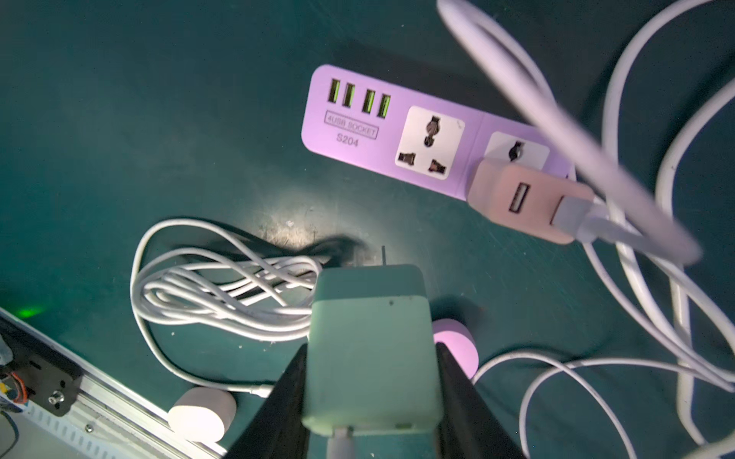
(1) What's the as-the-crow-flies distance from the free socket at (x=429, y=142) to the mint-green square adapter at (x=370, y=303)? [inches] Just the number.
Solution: 4.2
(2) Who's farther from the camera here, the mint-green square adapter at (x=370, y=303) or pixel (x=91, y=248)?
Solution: pixel (x=91, y=248)
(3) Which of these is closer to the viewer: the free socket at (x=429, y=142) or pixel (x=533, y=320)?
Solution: free socket at (x=429, y=142)
